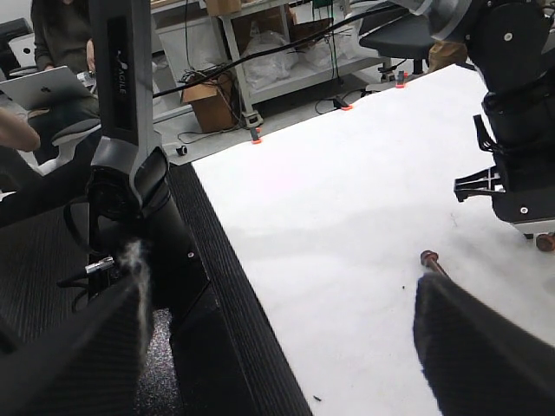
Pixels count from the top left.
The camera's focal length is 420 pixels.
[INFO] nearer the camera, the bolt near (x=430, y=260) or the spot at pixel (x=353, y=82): the bolt near (x=430, y=260)
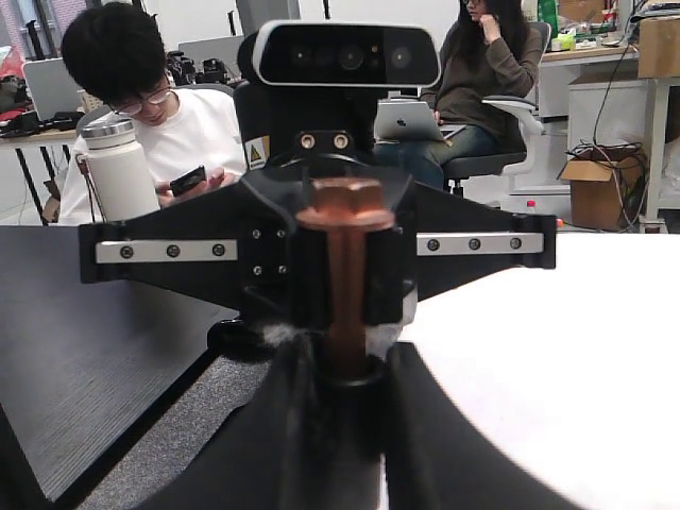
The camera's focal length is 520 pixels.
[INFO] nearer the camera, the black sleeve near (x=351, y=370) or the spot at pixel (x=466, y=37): the black sleeve near (x=351, y=370)
